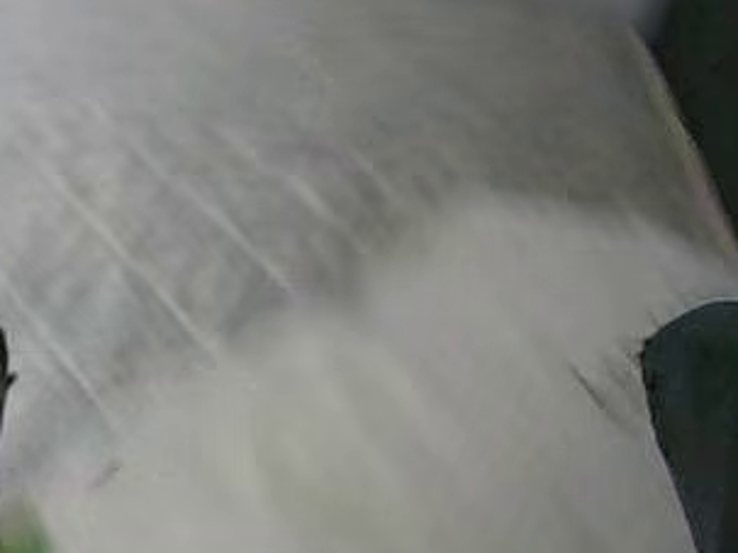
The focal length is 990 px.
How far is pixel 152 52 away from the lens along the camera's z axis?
982 mm

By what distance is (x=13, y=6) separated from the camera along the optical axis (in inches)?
39.38

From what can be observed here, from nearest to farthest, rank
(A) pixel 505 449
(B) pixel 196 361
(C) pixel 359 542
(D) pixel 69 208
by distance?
1. (C) pixel 359 542
2. (A) pixel 505 449
3. (B) pixel 196 361
4. (D) pixel 69 208

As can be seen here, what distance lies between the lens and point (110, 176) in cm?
78.1

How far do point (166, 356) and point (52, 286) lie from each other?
10.2 cm

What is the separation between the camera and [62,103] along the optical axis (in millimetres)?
858

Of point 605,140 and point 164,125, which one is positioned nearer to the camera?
point 164,125

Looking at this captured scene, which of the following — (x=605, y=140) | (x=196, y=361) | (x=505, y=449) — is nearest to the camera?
(x=505, y=449)

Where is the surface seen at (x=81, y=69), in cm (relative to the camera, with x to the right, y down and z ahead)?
(-27.3, -19.6, 92.1)

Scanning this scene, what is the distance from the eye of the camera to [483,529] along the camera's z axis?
35.7 centimetres

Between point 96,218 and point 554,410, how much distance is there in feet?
1.430

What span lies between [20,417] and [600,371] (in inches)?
12.75

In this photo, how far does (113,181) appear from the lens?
2.556 feet

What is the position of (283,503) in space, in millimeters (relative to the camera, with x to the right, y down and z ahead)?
(-31, 81, 352)

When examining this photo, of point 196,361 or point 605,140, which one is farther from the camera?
point 605,140

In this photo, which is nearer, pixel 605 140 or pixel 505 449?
pixel 505 449

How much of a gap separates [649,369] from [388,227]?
0.700 m

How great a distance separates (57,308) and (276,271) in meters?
0.166

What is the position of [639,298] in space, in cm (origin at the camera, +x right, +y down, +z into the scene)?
(13.1, 1.1, 50.6)

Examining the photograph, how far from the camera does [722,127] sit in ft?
3.253

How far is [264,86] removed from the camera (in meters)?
0.969

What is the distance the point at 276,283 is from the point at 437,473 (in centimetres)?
36.4

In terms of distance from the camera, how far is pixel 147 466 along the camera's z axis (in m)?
0.370
